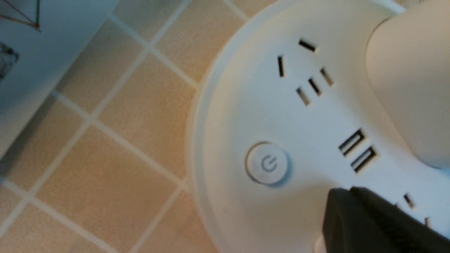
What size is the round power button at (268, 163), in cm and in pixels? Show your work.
Actual span ≈ 1.6 cm
Endpoints: (245, 163), (287, 163)
Apparent span = 287 - 245 = 42 px
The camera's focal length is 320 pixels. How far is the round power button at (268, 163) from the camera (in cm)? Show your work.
Depth = focal length * actual span / apparent span = 320 * 1.6 / 42 = 12.2 cm
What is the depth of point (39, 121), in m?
0.127
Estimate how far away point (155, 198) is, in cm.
13.8
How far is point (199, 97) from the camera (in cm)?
11.6
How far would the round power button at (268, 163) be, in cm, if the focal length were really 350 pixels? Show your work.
Depth = focal length * actual span / apparent span = 350 * 1.6 / 42 = 13.3 cm
